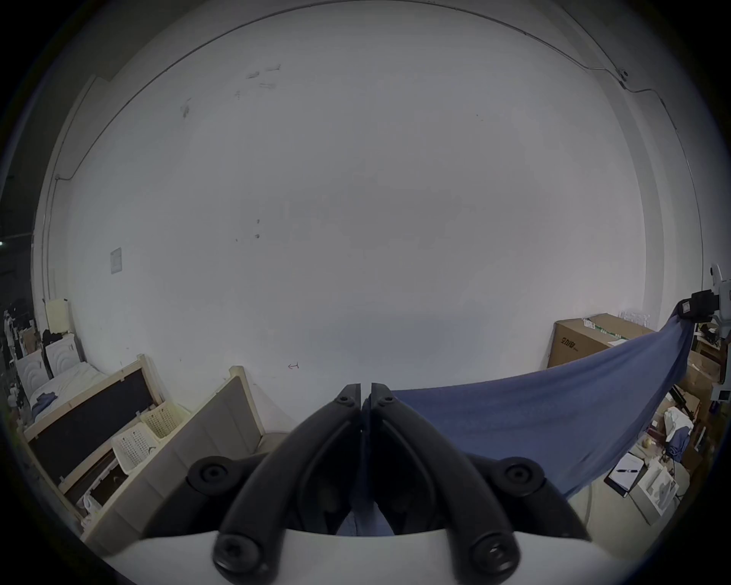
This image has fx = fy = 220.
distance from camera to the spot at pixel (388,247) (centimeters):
77.5
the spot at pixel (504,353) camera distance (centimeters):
82.7
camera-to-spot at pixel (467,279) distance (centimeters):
78.0
